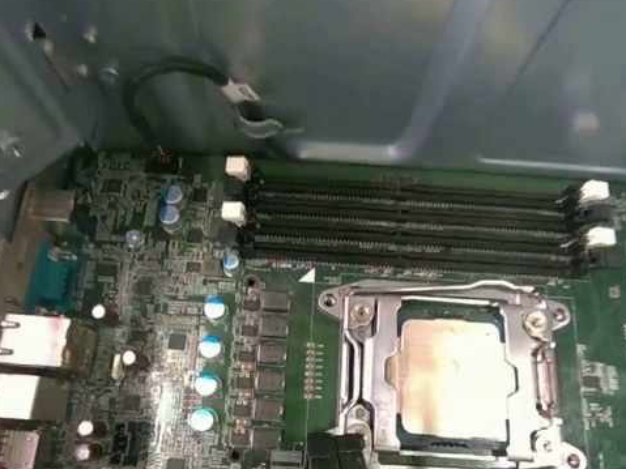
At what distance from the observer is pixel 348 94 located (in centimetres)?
19.3

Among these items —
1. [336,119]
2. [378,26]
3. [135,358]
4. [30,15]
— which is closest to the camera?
[30,15]

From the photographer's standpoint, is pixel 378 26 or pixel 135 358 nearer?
pixel 378 26

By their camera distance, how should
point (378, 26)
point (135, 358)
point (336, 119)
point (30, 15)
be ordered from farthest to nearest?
point (336, 119) > point (135, 358) > point (378, 26) > point (30, 15)

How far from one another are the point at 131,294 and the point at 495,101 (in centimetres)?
15.7

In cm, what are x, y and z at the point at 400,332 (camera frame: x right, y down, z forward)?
(3.4, 3.8, 20.1)

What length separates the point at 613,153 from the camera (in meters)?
0.22

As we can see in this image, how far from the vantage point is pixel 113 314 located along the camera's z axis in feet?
0.65

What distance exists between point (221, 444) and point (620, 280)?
0.578ft

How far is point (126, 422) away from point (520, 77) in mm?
180

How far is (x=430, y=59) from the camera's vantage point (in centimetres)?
17.2

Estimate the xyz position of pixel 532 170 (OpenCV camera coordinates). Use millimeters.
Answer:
(96, -28, 230)

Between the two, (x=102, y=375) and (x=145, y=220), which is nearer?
(x=102, y=375)

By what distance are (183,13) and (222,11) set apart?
12mm

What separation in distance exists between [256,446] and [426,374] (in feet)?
0.22

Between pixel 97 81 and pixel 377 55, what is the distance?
96mm

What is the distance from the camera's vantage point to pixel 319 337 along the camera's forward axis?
203mm

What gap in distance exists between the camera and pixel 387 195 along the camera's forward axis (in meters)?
0.23

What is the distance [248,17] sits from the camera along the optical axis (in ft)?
0.53

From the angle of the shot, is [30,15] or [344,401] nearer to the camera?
[30,15]

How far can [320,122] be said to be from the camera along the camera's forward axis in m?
0.21

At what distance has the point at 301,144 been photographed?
228mm

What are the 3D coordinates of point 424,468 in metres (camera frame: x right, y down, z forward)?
(0.041, 0.086, 0.186)
